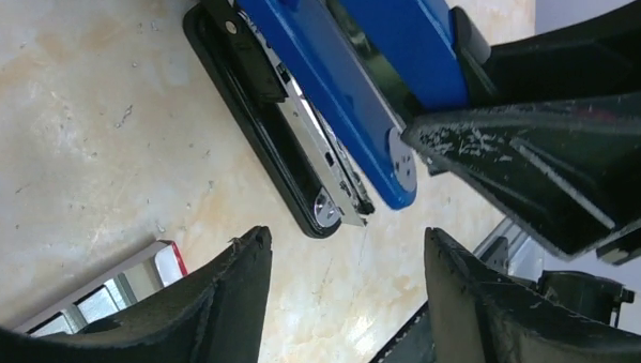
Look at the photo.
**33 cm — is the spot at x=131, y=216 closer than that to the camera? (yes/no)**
Yes

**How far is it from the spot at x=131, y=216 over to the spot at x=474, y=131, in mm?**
Estimated: 144 mm.

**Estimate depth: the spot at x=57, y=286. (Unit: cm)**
It's 18.1 cm away.

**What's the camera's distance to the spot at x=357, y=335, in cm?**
I'd estimate 35.1 cm.

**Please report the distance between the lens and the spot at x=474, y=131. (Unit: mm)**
It's roughly 149 mm from the lens.

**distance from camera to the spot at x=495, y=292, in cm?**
8.9 cm or so.

